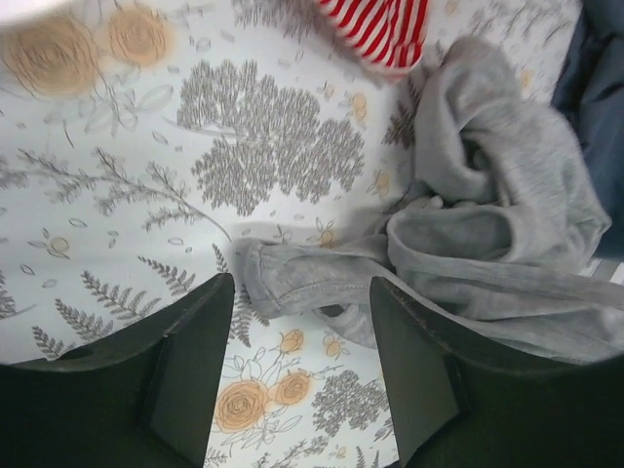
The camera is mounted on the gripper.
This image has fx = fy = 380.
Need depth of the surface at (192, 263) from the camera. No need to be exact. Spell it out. twenty-three centimetres
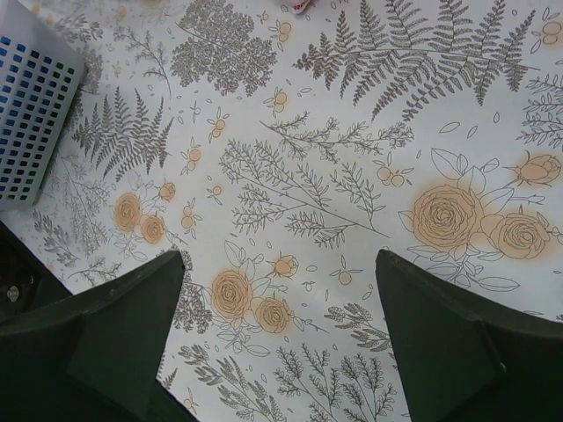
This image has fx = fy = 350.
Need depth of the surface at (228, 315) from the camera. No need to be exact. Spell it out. twenty-eight centimetres
